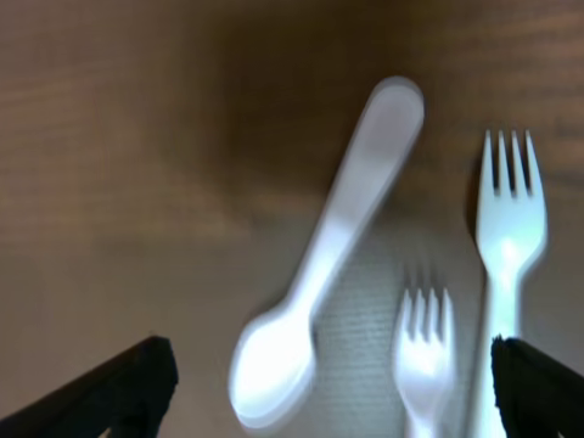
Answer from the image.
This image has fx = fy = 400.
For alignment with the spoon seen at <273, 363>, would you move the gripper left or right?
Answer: Left, judging by the image.
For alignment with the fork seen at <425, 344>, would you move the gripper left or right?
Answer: Right, judging by the image.
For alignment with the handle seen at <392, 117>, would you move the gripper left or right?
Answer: Right, judging by the image.
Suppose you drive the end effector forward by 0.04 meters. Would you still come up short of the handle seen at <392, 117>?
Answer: yep
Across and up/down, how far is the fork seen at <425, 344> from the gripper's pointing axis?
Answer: In gripper coordinates, pointing the fingers straight at the fork seen at <425, 344> calls for a shift of 4.3 centimeters to the right and 5.3 centimeters down.
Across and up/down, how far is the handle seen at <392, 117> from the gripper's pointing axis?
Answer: Shift 2.7 centimeters to the right and 3.8 centimeters up.
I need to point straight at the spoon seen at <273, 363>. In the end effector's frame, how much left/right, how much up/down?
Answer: To center the spoon seen at <273, 363> on the tool axis, the gripper moves 2.5 centimeters to the left and 6.6 centimeters down.
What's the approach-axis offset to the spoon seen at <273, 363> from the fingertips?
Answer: Close to 6.2 centimeters.
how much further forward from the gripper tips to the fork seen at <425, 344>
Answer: Still 6.0 centimeters.
